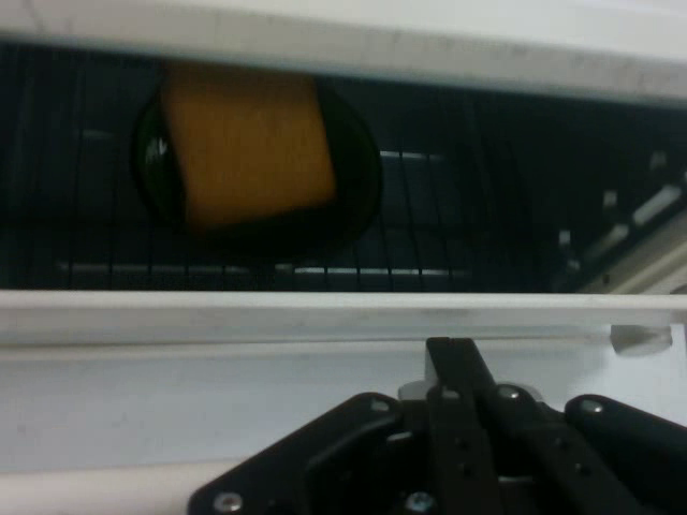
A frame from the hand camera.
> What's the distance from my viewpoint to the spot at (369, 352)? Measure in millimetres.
About 455 millimetres.
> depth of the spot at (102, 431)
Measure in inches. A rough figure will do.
About 15 inches.
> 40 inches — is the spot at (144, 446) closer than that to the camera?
Yes.
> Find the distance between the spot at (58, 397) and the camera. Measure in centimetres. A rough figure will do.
About 39 centimetres.
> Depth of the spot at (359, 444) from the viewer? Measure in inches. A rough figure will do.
About 5 inches.
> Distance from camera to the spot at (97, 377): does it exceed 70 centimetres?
No.
